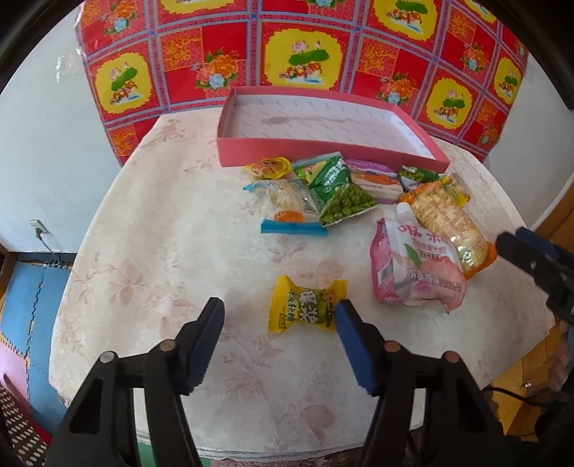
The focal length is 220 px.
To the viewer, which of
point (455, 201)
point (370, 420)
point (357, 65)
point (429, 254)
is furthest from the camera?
point (357, 65)

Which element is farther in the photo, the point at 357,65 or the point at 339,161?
the point at 357,65

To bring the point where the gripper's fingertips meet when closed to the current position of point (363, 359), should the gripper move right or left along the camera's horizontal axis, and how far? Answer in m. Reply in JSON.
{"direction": "right", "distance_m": 0.035}

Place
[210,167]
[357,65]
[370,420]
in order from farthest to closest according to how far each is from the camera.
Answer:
[357,65] → [210,167] → [370,420]

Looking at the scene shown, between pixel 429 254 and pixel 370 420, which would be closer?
pixel 370 420

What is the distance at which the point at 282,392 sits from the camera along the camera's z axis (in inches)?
4.16

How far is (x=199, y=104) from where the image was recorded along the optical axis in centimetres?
29.0

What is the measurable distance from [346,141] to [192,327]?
0.26 m

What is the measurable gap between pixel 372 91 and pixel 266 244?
328 mm

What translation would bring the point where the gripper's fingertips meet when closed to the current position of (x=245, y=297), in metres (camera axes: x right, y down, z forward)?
(-0.020, -0.001, 0.007)

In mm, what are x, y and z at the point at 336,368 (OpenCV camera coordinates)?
(35, 75, 114)

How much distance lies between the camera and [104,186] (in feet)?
1.31

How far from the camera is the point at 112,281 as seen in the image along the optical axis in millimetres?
131

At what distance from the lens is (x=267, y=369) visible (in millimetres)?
113

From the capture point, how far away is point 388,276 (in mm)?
123

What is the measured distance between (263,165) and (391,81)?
29.8cm

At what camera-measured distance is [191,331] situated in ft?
0.28

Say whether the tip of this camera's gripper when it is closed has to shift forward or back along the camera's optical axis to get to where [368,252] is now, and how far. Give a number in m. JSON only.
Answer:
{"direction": "forward", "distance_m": 0.029}

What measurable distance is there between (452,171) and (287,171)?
0.911ft

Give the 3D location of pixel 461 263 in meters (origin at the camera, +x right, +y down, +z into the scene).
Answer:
(0.156, 0.016, 0.139)

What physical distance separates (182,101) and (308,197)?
0.29 metres

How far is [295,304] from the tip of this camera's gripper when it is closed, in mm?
14

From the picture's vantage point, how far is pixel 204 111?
28.5cm

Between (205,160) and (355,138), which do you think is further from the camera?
(355,138)

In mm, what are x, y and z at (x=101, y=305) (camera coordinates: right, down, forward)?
(-131, 45, 119)

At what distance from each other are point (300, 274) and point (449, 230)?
5.47 inches

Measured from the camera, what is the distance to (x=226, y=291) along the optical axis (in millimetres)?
139
